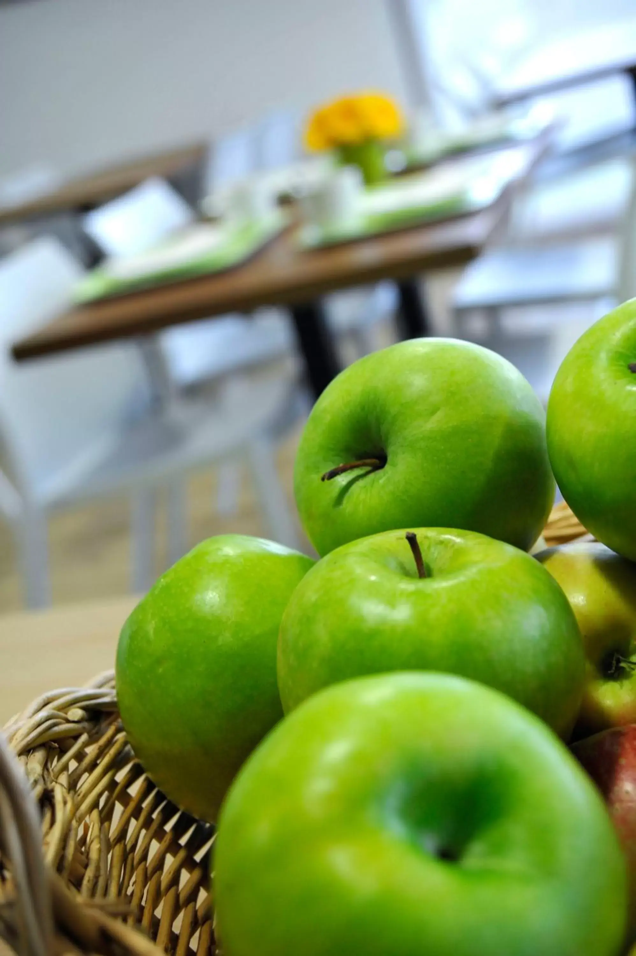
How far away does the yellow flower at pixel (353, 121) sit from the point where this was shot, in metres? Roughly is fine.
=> The yellow flower at pixel (353, 121) sits about 3.00 m away.
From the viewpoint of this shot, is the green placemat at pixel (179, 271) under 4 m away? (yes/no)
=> Yes
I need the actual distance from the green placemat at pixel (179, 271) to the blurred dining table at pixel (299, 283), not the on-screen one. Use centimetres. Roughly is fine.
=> Best guess: 32 cm.
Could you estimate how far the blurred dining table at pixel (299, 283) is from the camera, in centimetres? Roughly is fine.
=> The blurred dining table at pixel (299, 283) sits about 245 cm away.
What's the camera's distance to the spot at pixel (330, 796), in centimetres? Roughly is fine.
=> 136 cm from the camera.
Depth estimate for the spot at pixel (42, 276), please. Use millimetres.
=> 3067 mm.
